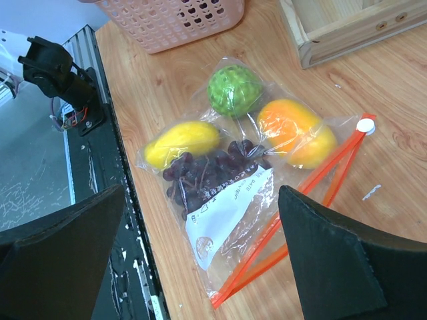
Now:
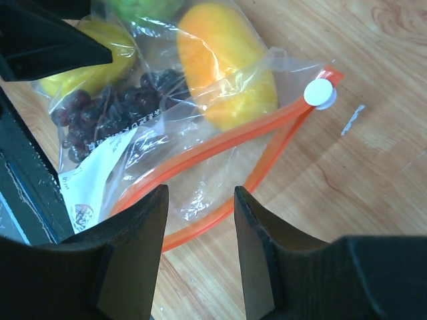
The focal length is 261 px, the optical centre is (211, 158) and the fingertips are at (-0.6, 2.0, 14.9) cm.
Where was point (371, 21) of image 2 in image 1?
[392, 139]
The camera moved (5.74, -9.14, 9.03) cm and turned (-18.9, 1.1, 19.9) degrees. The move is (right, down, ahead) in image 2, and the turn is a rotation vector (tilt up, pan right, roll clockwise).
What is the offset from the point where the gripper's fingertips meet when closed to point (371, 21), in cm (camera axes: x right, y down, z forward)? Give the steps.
Match in image 1: (392, 139)
Lens distortion: small
Corrected for the turn = (392, 139) rotated by (18.9, -1.1, -19.9) degrees = (372, -20)
Parallax in y = -20 - 21 = -41 px
Pixels from centre = -20 - 158 = -178 px
Depth = (focal length × move down - pixels from centre × move ahead) / parallax = (261 × (-9.14) - (-178) × 9.03) / (-41) = (-2385.54 - (-1607.34)) / (-41) = -778.2 / (-41) = 19.0 cm
Right of the camera ≈ 11.9 cm
Down from the camera ≈ -10.1 cm
From the fingertips = (right, down, depth) - fingertips = (11.9, -10.1, 19.0) - (-0.6, 2.0, 14.9) = (12.5, -12.1, 4.1) cm
Between the fingers? no
